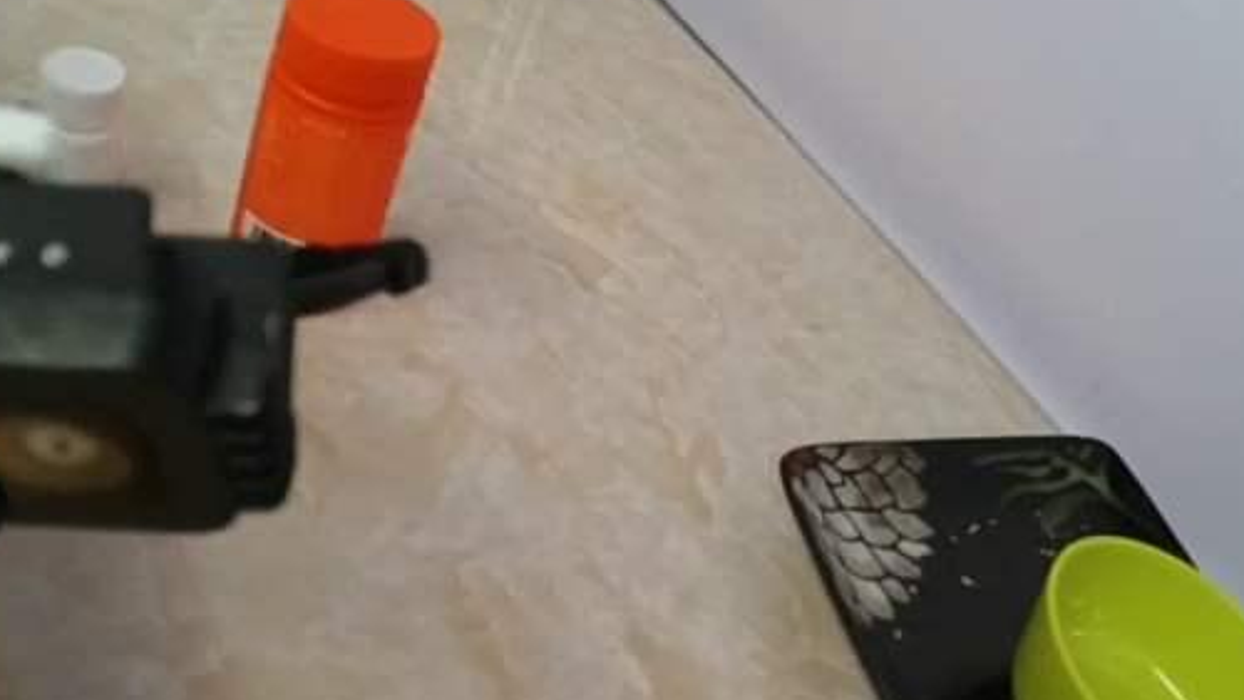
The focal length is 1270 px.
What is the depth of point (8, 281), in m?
0.105
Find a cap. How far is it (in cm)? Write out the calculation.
Position in the image: (358, 43)
Endpoints: (281, 24), (431, 65)
Size in pixels = sqrt((431 - 281)^2 + (65 - 24)^2) = 156 px
True size: about 4.9 cm
Depth = focal length * true size / size in pixels = 1270 * 4.9 / 156 = 39.9 cm
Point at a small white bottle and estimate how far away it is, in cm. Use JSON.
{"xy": [83, 78], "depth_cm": 39.5}
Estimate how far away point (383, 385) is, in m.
0.433
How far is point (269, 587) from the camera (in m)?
0.359
